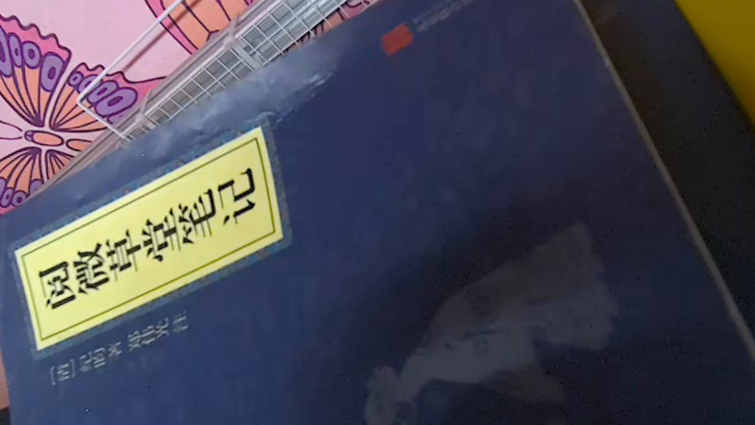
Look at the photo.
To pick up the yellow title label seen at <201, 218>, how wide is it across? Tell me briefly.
Best guess: 1.1in.
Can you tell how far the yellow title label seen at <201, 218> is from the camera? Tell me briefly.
Close to 5.5in.
